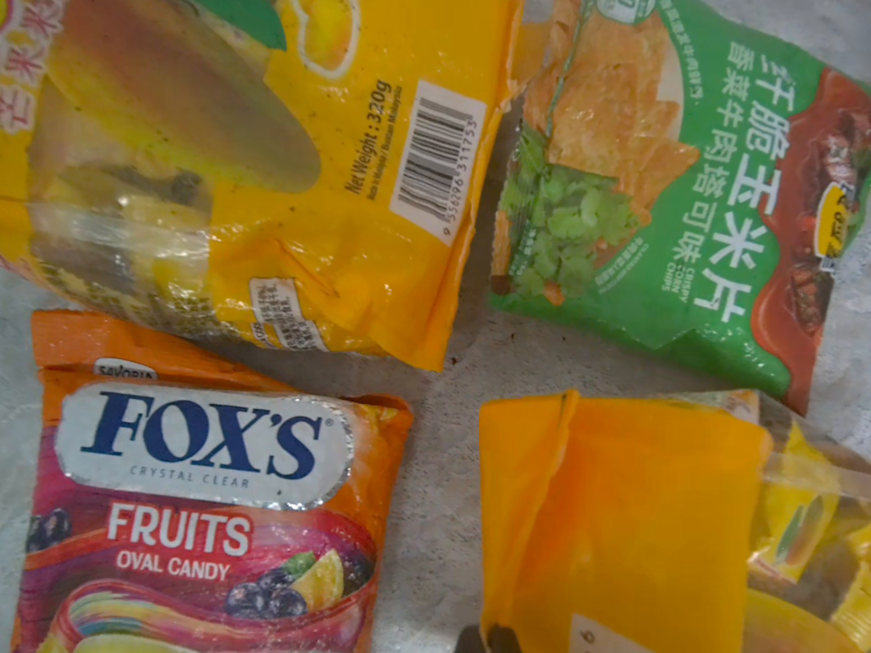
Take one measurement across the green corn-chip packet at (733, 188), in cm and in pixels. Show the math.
Real size ~ 13.5 cm
Edge pixels: (521, 114), (860, 232)
Size in pixels = sqrt((860 - 521)**2 + (232 - 114)**2) = 359 px
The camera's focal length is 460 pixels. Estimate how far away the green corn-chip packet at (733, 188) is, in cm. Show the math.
Distance = focal length * real size / size in pixels = 460 * 13.5 / 359 = 17.3 cm
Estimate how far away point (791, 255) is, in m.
0.162
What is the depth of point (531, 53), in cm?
15.6
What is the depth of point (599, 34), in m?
0.158
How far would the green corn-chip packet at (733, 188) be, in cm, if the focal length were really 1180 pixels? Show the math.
Distance = focal length * real size / size in pixels = 1180 * 13.5 / 359 = 44.4 cm
